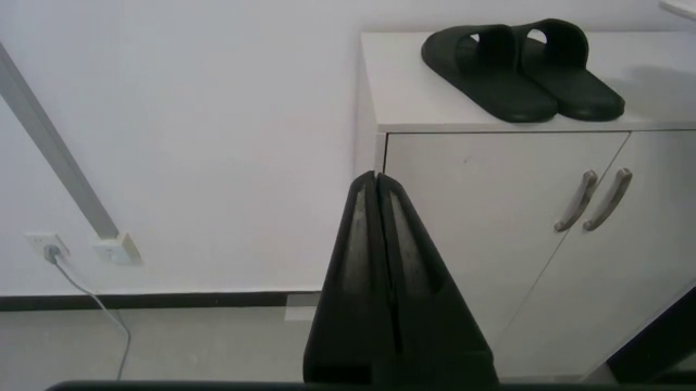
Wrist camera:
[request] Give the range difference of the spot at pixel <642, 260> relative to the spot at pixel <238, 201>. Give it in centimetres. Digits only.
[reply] -25.6
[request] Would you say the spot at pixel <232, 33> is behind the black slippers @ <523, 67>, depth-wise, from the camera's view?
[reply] yes
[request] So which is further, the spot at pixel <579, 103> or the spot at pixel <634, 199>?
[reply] spot at pixel <634, 199>
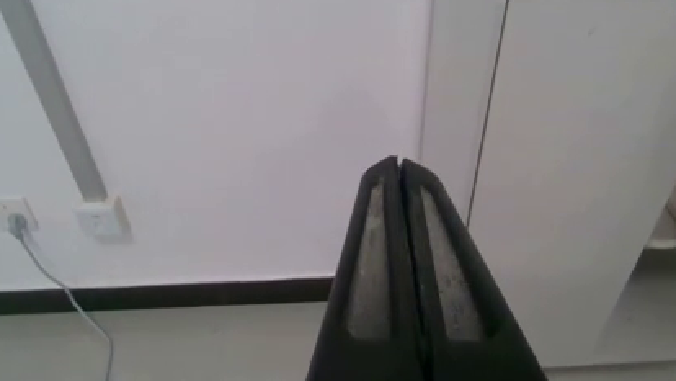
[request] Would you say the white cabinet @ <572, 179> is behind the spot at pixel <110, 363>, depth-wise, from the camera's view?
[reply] no
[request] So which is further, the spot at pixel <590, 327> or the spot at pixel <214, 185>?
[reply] spot at pixel <214, 185>
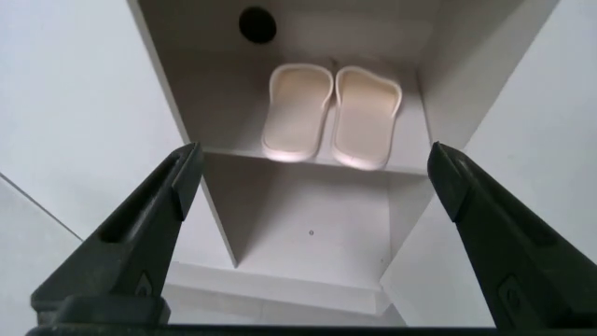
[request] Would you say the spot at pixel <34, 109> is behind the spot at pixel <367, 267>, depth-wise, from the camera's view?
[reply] no
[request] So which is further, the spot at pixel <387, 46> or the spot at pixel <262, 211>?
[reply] spot at pixel <262, 211>
